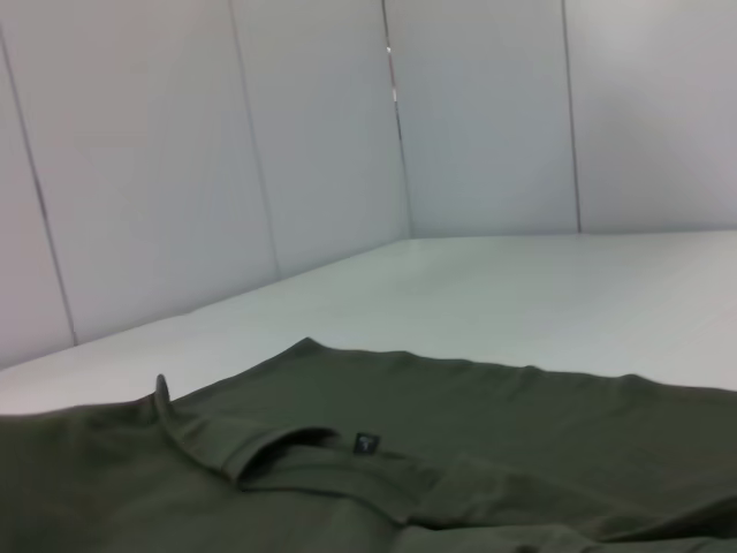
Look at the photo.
(1) For this image, is the camera closer to pixel <479, 372> or not, when compared with pixel <386, 497>?
[A] Yes [B] No
Solution: [B]
(2) Which one is closer to the lens, pixel <168, 324> or the shirt near <484, 460>, in this image?
[A] pixel <168, 324> [B] the shirt near <484, 460>
Solution: [B]
(3) Does pixel <492, 237> fall at a range of less than 40 inches from the camera?
[A] No [B] Yes
Solution: [A]
(4) For this image, determine the depth of pixel <81, 146>.
[A] 38 inches [B] 76 inches [C] 19 inches
Solution: [A]
(5) How far is the shirt near <484, 460> from pixel <492, 237>?
[A] 13 inches [B] 64 inches [C] 22 inches [D] 38 inches
Solution: [D]
(6) how far pixel <386, 497> from pixel <590, 251>
[A] 58 inches [B] 30 inches
Solution: [B]
(7) Can you estimate how far pixel <168, 324> is from pixel <256, 84>?
[A] 9 inches [B] 5 inches [C] 18 inches [D] 35 inches
Solution: [C]
